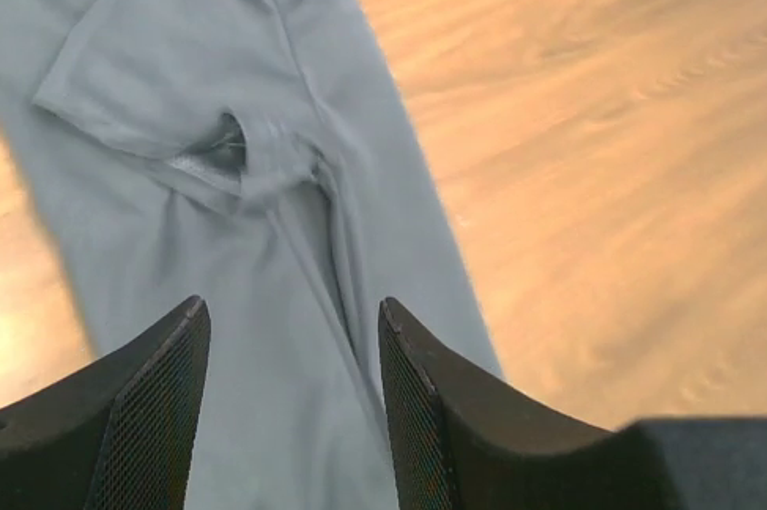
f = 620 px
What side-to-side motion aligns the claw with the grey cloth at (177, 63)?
6.8 centimetres to the left
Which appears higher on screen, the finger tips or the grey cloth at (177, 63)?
the grey cloth at (177, 63)
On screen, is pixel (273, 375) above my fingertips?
no
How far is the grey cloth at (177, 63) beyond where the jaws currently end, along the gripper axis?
20.0 centimetres
